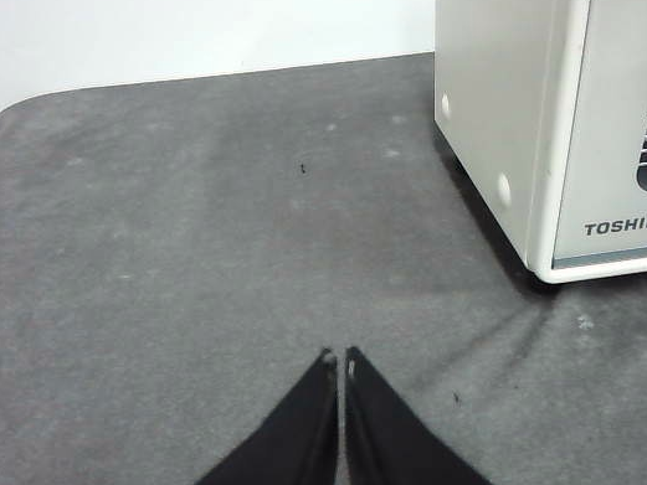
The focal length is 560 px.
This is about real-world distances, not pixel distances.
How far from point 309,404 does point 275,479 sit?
0.020m

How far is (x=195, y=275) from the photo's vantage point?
0.354 metres

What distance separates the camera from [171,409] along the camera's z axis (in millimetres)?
267

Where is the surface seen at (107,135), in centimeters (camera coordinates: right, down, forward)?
(-21.3, -10.6, 56.5)

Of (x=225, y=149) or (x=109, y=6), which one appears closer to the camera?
(x=225, y=149)

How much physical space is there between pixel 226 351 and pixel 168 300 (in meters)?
0.062

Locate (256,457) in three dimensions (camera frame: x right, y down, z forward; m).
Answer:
(-0.009, 0.030, 0.079)

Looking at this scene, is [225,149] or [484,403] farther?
[225,149]

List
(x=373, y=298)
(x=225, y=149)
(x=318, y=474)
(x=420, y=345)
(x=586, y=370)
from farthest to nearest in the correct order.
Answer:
1. (x=225, y=149)
2. (x=373, y=298)
3. (x=420, y=345)
4. (x=586, y=370)
5. (x=318, y=474)

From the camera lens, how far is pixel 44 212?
44.4cm

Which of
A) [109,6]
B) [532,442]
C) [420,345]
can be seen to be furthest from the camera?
[109,6]

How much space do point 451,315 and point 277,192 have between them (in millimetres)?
184

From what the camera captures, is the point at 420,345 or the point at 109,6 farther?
the point at 109,6

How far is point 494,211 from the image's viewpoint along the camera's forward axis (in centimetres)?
31.4

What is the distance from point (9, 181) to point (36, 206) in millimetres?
67

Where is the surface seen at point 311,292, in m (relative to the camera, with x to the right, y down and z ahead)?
(-0.007, 0.029, 0.328)

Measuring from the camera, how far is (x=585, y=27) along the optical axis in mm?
203

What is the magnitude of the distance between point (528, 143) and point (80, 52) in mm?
594

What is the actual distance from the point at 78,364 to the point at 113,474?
77mm

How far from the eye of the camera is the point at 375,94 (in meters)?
0.584

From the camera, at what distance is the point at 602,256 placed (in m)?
0.268

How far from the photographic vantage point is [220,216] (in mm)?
411

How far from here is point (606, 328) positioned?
11.01 inches
